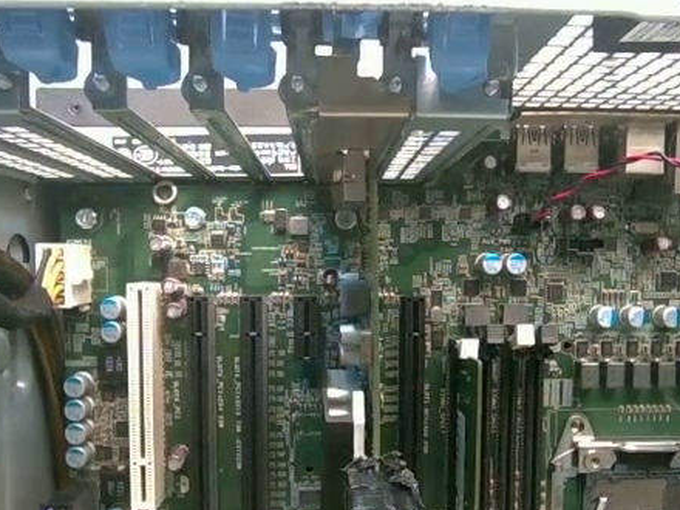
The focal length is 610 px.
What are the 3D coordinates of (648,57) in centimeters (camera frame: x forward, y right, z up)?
(15.5, 7.8, 4.9)

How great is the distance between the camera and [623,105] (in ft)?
0.660

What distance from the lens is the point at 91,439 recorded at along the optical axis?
23.4cm

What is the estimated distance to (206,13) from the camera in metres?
0.123

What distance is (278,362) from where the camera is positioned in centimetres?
23.8

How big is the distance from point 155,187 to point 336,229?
71 millimetres

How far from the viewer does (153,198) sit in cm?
23.7

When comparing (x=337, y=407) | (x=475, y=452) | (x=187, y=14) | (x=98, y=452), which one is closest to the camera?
(x=187, y=14)

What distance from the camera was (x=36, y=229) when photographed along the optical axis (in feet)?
0.761

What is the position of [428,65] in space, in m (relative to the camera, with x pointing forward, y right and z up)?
(0.130, 0.019, 0.040)

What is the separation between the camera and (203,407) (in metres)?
0.233

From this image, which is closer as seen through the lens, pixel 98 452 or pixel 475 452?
pixel 475 452

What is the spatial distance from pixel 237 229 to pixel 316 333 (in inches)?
1.99

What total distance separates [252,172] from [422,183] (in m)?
0.066

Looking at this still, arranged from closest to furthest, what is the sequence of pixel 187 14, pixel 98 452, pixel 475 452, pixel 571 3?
pixel 571 3
pixel 187 14
pixel 475 452
pixel 98 452

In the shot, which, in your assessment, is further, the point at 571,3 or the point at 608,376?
the point at 608,376

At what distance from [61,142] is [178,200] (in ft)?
0.249

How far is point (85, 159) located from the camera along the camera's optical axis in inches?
7.47

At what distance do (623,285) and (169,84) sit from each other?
0.192m

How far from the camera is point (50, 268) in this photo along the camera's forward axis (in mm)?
211

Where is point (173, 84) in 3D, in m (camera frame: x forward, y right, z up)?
(0.128, -0.034, 0.035)

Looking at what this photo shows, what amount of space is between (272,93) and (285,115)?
0.041ft
